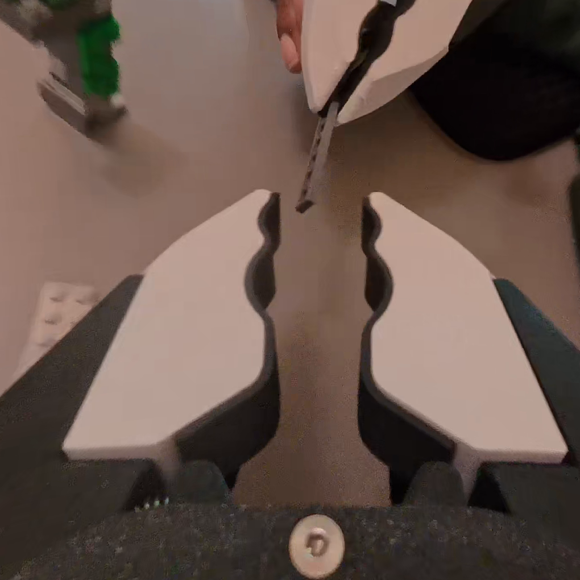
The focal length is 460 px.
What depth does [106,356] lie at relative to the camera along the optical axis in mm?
80

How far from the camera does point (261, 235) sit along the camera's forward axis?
0.105m

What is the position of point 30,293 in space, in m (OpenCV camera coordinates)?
(-0.091, -0.001, 0.173)

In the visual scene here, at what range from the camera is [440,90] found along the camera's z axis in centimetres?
27.0

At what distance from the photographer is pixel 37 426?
0.230 ft

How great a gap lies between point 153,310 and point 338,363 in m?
0.124

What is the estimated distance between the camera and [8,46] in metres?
0.201

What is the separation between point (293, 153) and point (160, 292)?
0.161 meters

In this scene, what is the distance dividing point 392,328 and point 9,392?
6.1 cm

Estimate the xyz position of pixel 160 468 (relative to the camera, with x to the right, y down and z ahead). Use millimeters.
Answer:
(-17, 23, 67)

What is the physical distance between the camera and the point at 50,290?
171mm

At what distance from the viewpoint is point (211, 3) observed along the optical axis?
252mm

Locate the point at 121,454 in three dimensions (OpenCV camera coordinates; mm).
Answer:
(-22, 21, 67)

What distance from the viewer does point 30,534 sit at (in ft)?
0.196

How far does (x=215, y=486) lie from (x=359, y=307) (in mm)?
157

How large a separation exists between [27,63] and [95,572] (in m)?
0.220

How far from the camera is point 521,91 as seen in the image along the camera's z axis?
0.291m
